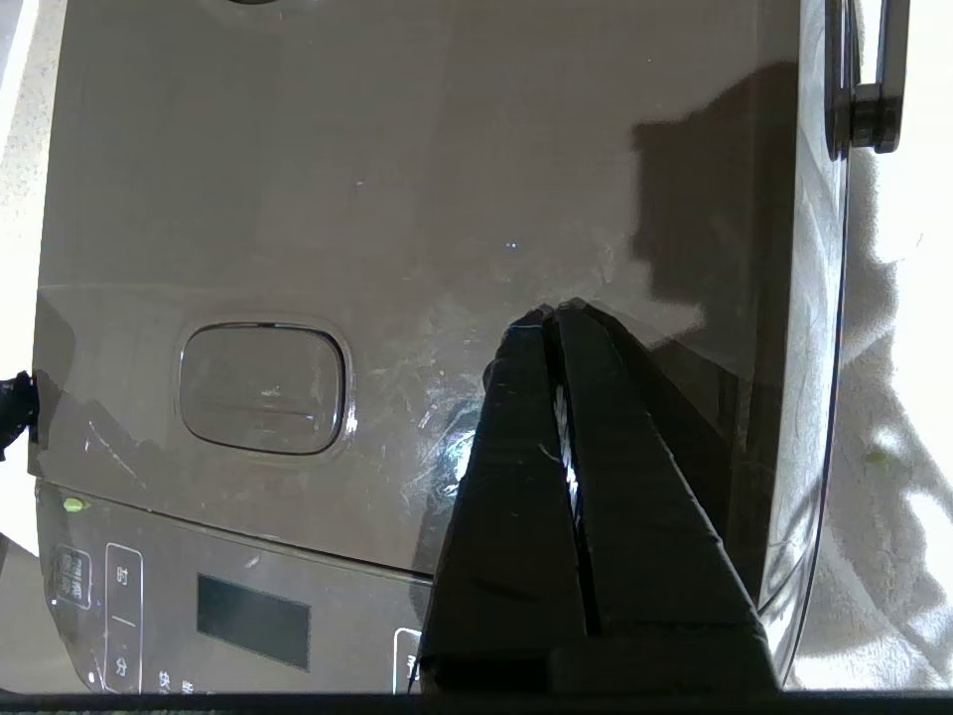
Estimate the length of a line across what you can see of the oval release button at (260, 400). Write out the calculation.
Physical size ≈ 3.4 cm
Opposite edges: (257, 449), (265, 325)
Size in pixels = √((265 − 257)² + (449 − 325)²) = 124 px
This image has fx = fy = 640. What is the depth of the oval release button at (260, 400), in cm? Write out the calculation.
Depth = focal length × physical size ÷ size in pixels = 640 × 3.4 ÷ 124 = 17.5 cm
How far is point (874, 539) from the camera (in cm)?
26.3
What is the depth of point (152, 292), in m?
0.20
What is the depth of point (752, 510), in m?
0.12
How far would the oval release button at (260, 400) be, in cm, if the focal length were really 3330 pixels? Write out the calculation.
Depth = focal length × physical size ÷ size in pixels = 3330 × 3.4 ÷ 124 = 91.3 cm
